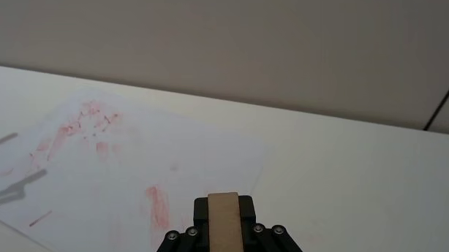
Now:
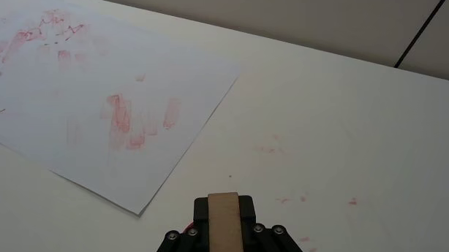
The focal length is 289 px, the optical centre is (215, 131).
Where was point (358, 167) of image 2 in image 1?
out of view
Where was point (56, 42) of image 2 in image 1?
[94, 135]
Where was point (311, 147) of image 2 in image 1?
[353, 231]
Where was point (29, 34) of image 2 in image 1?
[70, 129]
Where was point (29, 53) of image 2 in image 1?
[71, 148]
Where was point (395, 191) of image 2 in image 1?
out of view
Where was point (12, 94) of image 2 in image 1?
[57, 193]
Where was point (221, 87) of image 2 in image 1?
[253, 169]
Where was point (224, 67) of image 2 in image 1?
[254, 147]
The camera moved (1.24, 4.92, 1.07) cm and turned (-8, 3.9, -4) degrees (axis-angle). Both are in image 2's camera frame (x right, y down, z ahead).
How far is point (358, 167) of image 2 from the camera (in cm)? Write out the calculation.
Match in image 1: out of view, so can't triangulate
Depth ≈ 27.0 cm
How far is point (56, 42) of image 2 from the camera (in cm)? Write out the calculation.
Match in image 1: (94, 135)
Lens distortion: small
Without the rotation = (94, 135) rotated by (8, -3.9, 4) degrees = (70, 84)
Parallax in y = 84 − 42 = 42 px
Pixels from centre = 84 − 131 = -47 px
Depth = (focal length × move down − pixels from centre × move ahead) / parallax = (289 × 4.92 − (-47) × 1.07) / 42 = (1421.88 − (-50.29)) / 42 = 1472.17 / 42 = 35.1 cm
